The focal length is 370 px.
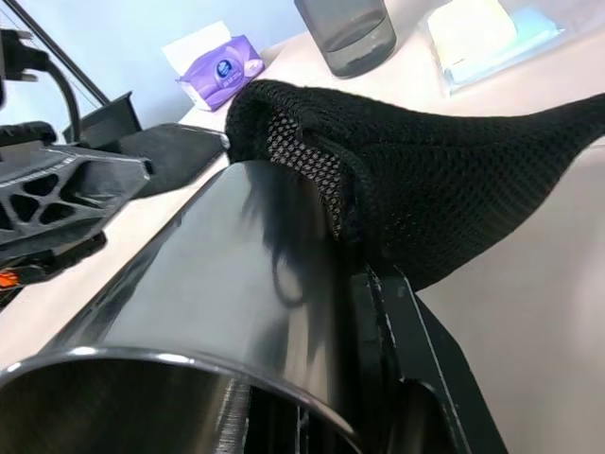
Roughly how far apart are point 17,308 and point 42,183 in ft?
1.639

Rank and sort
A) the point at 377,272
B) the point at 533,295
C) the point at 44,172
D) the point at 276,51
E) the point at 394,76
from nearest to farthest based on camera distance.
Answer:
the point at 377,272 < the point at 44,172 < the point at 533,295 < the point at 394,76 < the point at 276,51

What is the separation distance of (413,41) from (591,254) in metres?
0.310

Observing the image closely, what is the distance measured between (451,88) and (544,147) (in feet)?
0.753

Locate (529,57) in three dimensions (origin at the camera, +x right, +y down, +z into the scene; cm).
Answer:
(16.5, -12.2, 26.5)

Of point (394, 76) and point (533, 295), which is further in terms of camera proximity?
point (394, 76)

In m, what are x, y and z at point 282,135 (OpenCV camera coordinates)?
(-0.005, -0.025, 0.102)

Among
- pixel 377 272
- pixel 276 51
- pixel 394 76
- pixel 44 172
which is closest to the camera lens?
pixel 377 272

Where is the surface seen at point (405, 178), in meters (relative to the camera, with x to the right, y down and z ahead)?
(0.024, -0.011, 0.085)

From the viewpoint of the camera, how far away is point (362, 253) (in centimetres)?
8.2

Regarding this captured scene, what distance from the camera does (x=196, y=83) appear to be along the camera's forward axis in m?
0.575

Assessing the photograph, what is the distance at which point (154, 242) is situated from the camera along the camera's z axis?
7.1 cm

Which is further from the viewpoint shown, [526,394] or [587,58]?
[587,58]

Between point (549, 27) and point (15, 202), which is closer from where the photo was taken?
point (15, 202)

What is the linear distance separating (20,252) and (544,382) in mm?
187

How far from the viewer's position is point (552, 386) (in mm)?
132

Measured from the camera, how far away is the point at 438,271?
0.369ft

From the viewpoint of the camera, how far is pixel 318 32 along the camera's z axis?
1.273ft

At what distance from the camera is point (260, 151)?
10.9 centimetres

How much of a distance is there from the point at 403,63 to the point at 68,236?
343mm

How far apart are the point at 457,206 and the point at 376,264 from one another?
0.106 ft

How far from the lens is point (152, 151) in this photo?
135 millimetres

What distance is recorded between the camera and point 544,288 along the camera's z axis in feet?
0.508
